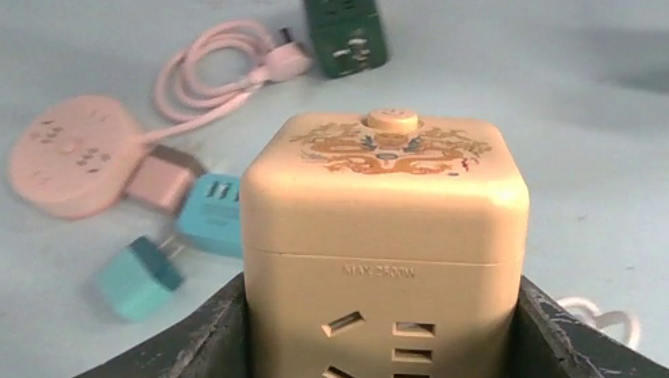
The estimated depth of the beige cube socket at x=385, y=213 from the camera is 10.6 cm.
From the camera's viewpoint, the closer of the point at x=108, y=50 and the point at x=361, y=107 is the point at x=361, y=107.
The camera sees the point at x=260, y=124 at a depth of 48.1 cm.
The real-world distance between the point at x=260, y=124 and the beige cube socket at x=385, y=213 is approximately 38.5 cm.
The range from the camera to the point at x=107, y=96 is 54.0 cm.
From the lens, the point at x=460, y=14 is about 49.1 cm away.
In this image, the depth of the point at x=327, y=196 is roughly 10.7 cm.
